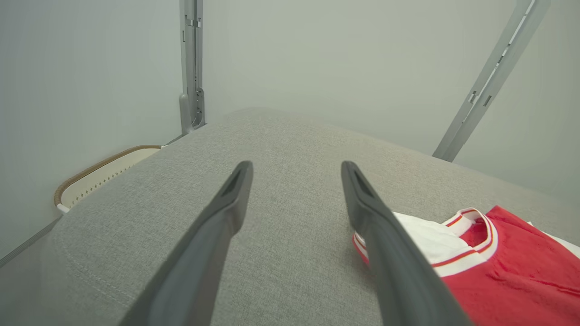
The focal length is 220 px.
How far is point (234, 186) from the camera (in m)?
0.086
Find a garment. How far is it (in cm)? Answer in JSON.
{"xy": [508, 270], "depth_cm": 22.2}
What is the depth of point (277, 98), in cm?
86.7
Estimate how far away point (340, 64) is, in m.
0.747
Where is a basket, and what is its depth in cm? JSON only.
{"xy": [89, 180], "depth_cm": 53.1}
